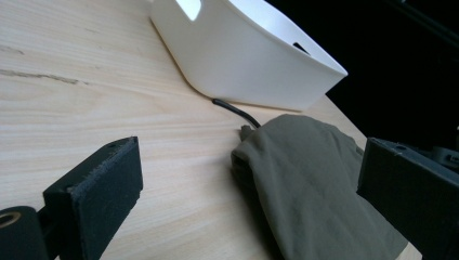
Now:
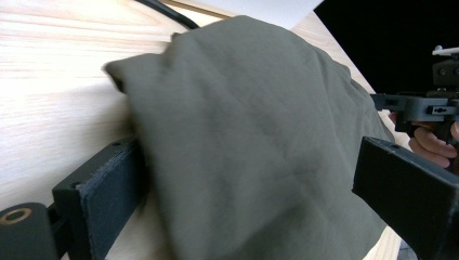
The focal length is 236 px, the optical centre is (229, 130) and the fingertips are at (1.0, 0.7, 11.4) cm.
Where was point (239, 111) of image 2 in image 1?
[296, 172]
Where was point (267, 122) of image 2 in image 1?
[311, 178]
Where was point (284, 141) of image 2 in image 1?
[322, 188]
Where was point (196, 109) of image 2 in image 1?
[276, 172]
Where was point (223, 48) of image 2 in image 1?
[281, 137]
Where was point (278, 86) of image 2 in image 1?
[315, 157]
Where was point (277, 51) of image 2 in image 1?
[311, 135]
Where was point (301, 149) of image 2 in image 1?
[332, 193]
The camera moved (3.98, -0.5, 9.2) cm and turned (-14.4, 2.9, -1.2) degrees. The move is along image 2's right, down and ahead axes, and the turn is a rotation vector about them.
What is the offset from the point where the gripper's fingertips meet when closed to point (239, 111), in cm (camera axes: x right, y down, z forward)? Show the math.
In image 1: (296, 172)
Lens distortion: small
Corrected for the turn = (296, 172) rotated by (14.4, -2.9, 1.2) degrees = (282, 113)
Shift in x = 282 - 239 = 43 px
Pixels from centre = 282 - 229 = 53 px
Depth = (focal length * move right - pixels from centre * move ahead) / shift = (236 * 3.98 - 53 * 9.2) / 43 = (939.28 - 487.6) / 43 = 451.68 / 43 = 10.5 cm
Right of the camera = (x - centre x) * depth / focal length = (239 - 229) * 10.5 / 236 = 0.4 cm
Down from the camera = (y - centre y) * depth / focal length = (111 - 130) * 10.5 / 236 = -0.8 cm
Offset = (right, down, depth) - fingertips = (0.4, -0.8, 10.5) - (1.0, 0.7, 11.4) = (-0.6, -1.5, -0.9) cm
If I closed now, would that point be between the fingertips? maybe
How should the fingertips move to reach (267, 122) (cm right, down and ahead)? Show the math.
In image 1: (311, 178)
Lens distortion: small
Corrected for the turn = (311, 178) rotated by (14.4, -2.9, 1.2) degrees = (296, 119)
Shift in x = 296 - 267 = 29 px
Pixels from centre = 296 - 229 = 67 px
Depth = (focal length * move right - pixels from centre * move ahead) / shift = (236 * 3.98 - 67 * 9.2) / 29 = (939.28 - 616.4) / 29 = 322.88 / 29 = 11.1 cm
Right of the camera = (x - centre x) * depth / focal length = (267 - 229) * 11.1 / 236 = 1.8 cm
Down from the camera = (y - centre y) * depth / focal length = (122 - 130) * 11.1 / 236 = -0.4 cm
Offset = (right, down, depth) - fingertips = (1.8, -0.4, 11.1) - (1.0, 0.7, 11.4) = (0.8, -1.1, -0.3) cm
If I closed now, would that point be between the fingertips? maybe
